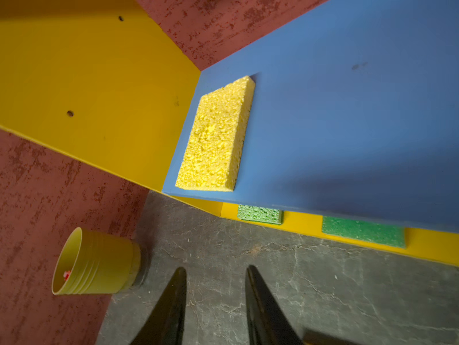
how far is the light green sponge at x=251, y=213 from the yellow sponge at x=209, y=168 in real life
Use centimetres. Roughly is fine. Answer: About 13 centimetres apart.
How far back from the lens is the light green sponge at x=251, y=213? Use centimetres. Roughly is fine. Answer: Its depth is about 29 centimetres.
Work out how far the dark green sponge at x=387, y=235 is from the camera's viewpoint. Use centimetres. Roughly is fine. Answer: Somewhere near 18 centimetres.
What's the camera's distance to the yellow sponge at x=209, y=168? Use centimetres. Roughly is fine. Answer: I'd estimate 20 centimetres.
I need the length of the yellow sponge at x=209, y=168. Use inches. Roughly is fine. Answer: It comes to about 5 inches.
